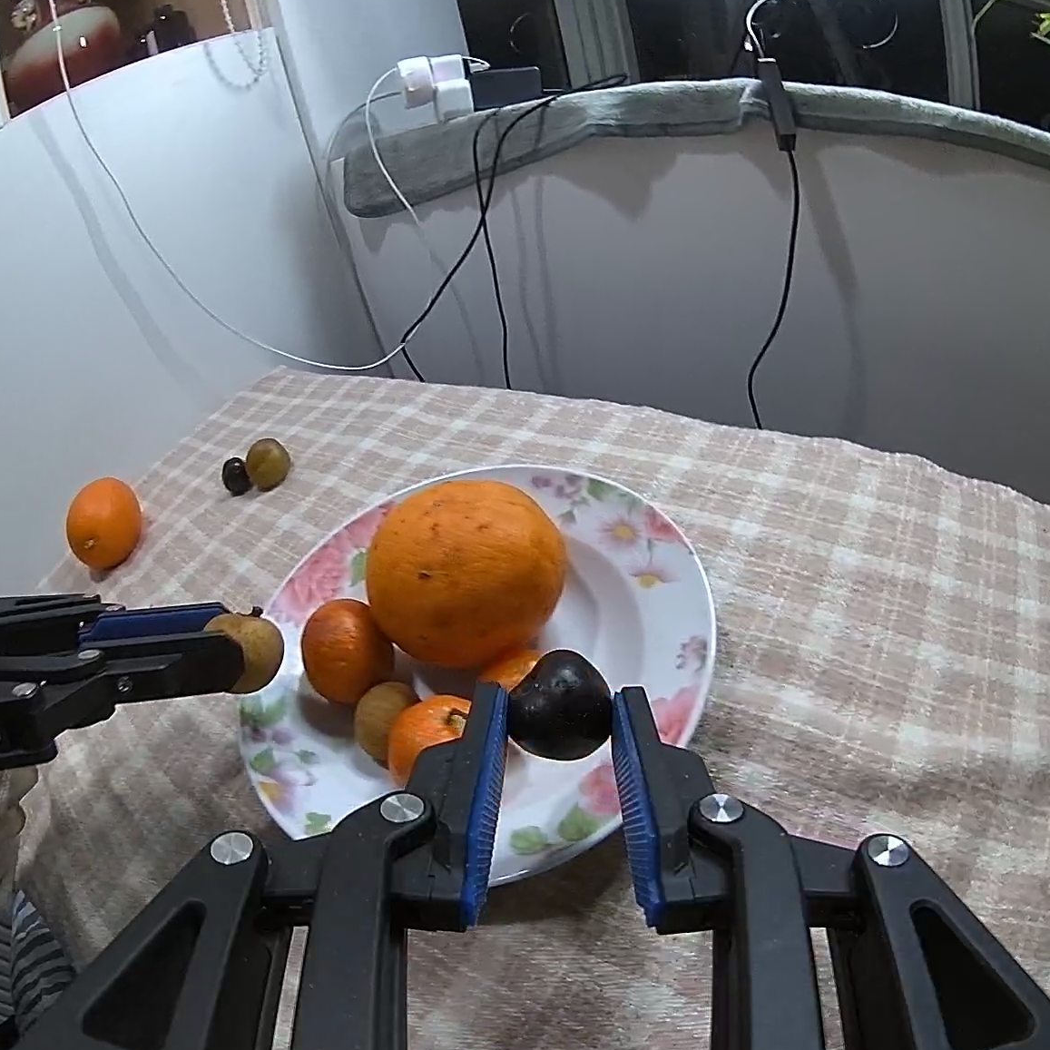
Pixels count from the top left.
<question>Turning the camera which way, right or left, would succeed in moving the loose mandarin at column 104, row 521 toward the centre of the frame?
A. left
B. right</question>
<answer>A</answer>
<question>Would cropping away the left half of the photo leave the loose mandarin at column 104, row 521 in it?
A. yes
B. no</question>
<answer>B</answer>
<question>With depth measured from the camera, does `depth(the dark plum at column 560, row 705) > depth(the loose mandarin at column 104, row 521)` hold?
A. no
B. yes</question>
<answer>A</answer>
